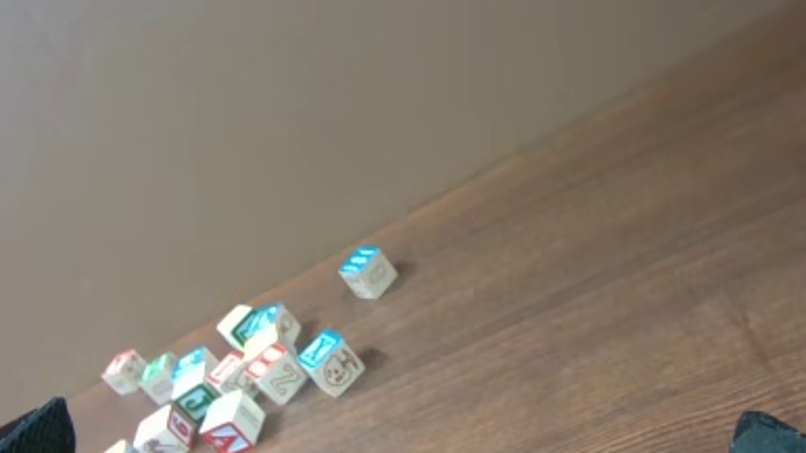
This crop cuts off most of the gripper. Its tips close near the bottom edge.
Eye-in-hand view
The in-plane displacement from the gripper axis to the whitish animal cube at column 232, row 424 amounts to 11.7 cm left and 26.5 cm down.
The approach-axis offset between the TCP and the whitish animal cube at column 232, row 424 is 28.5 cm.
